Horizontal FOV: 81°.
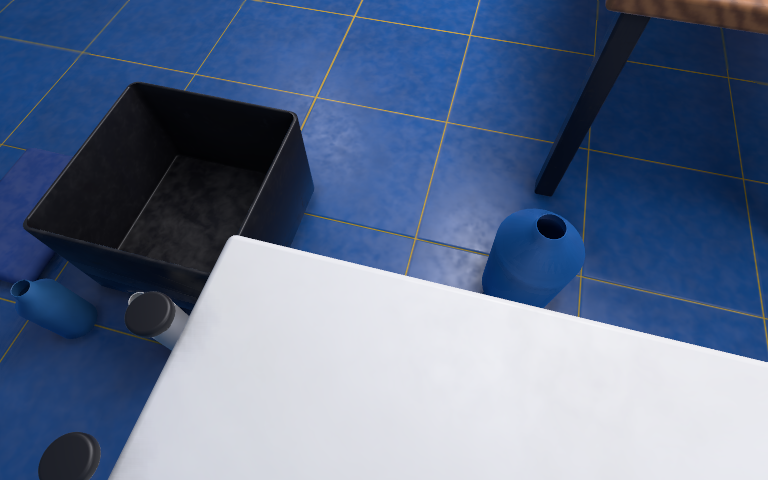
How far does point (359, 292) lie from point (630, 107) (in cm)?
179.9

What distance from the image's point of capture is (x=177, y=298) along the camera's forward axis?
1.334 meters

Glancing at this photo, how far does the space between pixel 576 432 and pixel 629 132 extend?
5.504 ft

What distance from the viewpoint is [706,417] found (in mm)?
412

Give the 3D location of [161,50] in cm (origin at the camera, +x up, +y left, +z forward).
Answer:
(84.7, 99.4, 202.0)

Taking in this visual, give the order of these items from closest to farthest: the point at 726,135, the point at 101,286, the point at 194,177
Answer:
the point at 101,286, the point at 194,177, the point at 726,135

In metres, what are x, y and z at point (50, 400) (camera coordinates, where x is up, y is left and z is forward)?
(-0.457, 0.950, 1.288)

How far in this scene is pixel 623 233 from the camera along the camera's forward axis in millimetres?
1543

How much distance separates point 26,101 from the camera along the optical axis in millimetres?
1870

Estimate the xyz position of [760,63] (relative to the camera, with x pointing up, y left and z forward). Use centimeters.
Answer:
(76.2, -162.6, 195.2)

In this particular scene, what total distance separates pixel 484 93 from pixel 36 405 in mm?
1864

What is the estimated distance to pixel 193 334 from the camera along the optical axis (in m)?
0.453

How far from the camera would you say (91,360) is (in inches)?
52.88

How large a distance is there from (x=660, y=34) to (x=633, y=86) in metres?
0.394

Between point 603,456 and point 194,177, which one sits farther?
point 194,177

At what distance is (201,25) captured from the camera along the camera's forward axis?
2.104 m

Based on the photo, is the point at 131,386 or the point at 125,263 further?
the point at 131,386

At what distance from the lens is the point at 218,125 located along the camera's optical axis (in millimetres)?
1480

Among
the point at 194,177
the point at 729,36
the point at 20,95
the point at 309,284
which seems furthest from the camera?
the point at 729,36

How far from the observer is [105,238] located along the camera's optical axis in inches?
56.68

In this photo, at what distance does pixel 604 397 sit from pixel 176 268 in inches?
38.48

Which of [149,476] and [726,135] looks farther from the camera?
[726,135]

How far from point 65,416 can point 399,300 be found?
1.283 metres
